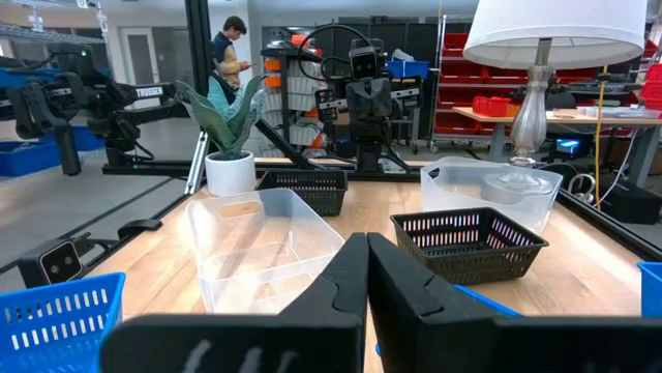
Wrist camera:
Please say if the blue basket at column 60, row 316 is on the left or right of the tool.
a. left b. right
a.
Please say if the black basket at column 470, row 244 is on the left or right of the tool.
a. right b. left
a.
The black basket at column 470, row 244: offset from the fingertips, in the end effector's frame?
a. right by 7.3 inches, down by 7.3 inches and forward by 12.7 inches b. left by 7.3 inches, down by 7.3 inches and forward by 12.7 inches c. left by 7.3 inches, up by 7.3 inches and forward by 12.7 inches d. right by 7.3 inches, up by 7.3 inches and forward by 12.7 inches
a.
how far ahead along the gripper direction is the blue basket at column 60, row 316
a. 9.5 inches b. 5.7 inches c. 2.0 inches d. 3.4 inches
b.
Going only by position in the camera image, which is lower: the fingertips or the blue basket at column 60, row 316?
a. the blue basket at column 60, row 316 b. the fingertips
a.
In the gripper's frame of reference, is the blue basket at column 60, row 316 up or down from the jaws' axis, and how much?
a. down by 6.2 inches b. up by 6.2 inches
a.
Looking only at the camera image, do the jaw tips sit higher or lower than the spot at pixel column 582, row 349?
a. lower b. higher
b.
